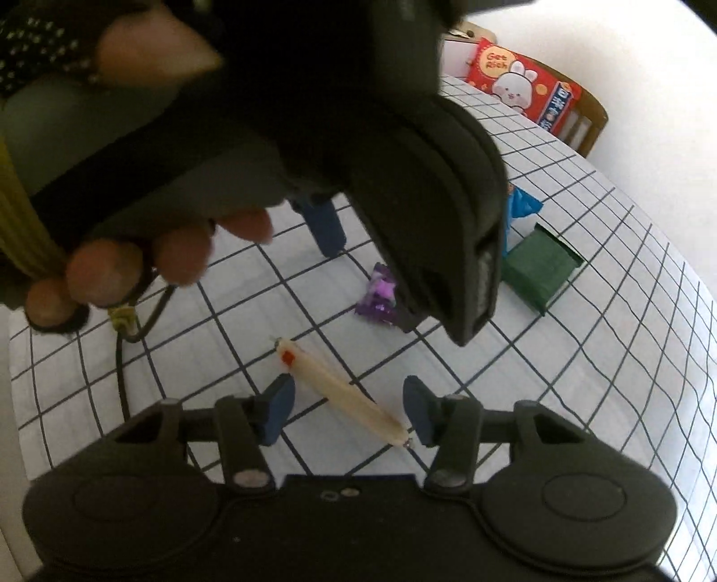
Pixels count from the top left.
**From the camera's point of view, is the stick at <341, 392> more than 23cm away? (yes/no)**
no

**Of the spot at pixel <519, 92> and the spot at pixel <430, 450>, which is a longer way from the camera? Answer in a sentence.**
That's the spot at pixel <519, 92>.

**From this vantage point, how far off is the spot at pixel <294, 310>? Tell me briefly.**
Depth: 19.0cm.

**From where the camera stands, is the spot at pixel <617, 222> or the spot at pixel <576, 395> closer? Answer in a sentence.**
The spot at pixel <576, 395> is in front.

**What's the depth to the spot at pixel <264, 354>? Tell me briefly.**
Close to 17.3cm.

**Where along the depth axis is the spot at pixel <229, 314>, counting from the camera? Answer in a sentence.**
It's about 18.5cm away.

